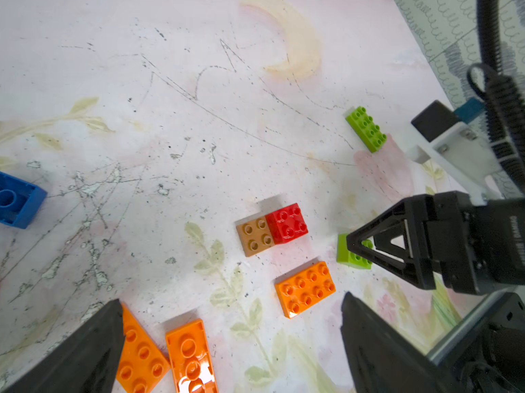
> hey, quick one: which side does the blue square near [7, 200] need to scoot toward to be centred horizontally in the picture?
right
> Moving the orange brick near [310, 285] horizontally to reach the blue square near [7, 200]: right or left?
left
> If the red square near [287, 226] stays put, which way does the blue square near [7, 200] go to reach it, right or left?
right
